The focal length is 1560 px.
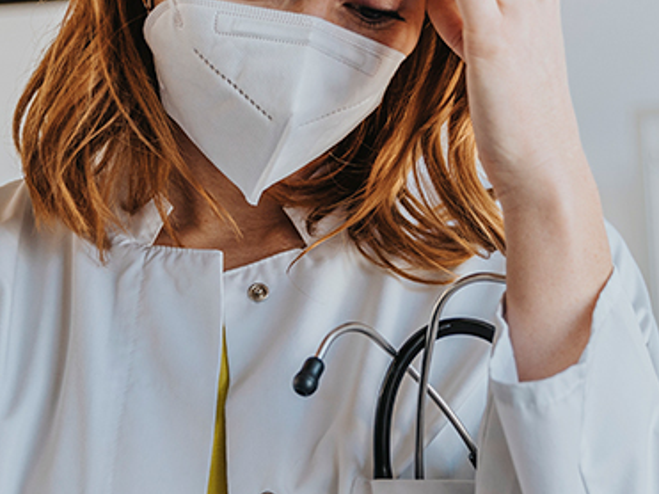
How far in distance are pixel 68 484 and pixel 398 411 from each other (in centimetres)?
25

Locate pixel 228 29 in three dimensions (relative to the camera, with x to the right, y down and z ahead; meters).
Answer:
(-0.07, -0.16, 1.17)

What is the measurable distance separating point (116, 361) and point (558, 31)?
1.37 feet

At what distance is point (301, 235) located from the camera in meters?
1.27

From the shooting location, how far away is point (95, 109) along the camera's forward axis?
49.8 inches

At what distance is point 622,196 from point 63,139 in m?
1.35

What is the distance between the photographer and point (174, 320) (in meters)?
1.20

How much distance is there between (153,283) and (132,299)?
2 centimetres

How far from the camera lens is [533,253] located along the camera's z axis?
102 centimetres

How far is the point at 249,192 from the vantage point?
48.3 inches

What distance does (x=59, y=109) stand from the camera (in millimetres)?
1270

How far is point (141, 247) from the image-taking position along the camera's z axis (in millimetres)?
1247

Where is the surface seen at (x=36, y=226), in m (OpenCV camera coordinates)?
(-0.23, -0.02, 1.27)

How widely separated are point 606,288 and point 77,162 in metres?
0.46

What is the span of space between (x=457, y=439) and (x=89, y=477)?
0.27 m

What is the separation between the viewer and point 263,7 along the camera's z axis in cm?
117

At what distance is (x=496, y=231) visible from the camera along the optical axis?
1250mm

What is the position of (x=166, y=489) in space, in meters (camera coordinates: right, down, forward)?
(-0.12, 0.18, 1.14)
